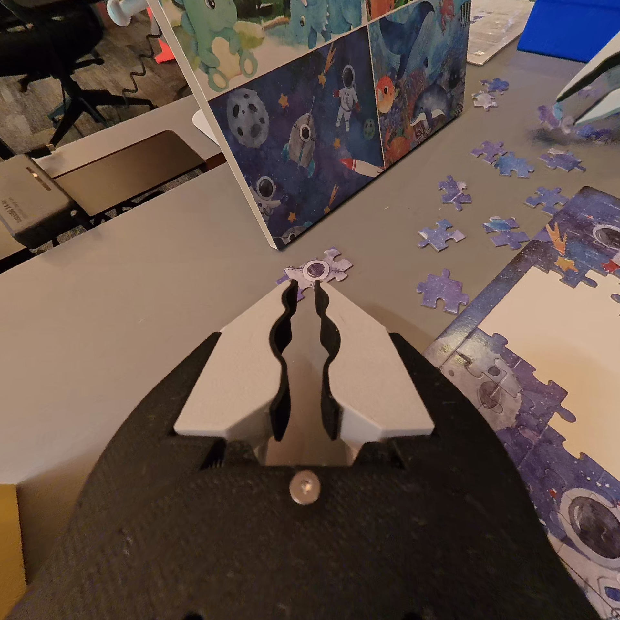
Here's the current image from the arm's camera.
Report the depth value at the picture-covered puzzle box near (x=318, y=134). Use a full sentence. From where the picture was taken, the picture-covered puzzle box near (x=318, y=134) is about 8.3in away.
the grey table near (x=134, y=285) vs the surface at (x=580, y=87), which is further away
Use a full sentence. Measured from the camera, the farther of the grey table near (x=134, y=285) and the surface at (x=580, y=87) is the surface at (x=580, y=87).
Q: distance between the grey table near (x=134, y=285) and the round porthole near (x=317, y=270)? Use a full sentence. As the crow flies, the grey table near (x=134, y=285) to the round porthole near (x=317, y=270) is 6.2in.
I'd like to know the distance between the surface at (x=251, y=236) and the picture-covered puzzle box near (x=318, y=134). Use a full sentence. distance from the surface at (x=251, y=236) to the picture-covered puzzle box near (x=318, y=134) is roughly 4.0in
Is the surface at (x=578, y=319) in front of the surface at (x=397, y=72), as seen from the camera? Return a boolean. True
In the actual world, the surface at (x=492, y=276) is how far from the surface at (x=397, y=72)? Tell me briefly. Straight-line distance, the surface at (x=492, y=276) to the surface at (x=397, y=72): 7.9in.
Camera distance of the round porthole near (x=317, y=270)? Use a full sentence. The round porthole near (x=317, y=270) is at a depth of 8.7in.
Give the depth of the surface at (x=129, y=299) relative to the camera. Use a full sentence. Along the camera's viewing axis, the surface at (x=129, y=299) is 8.6in out.
